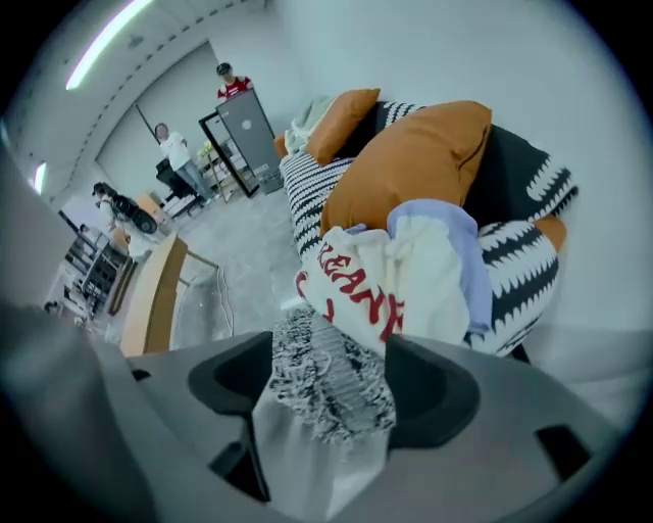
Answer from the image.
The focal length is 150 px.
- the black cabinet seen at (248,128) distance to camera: 892 millimetres
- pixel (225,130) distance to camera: 903 millimetres
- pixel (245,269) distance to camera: 913 millimetres
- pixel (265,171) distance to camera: 1207 millimetres
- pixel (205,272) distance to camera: 1015 millimetres
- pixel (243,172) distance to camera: 1286 millimetres
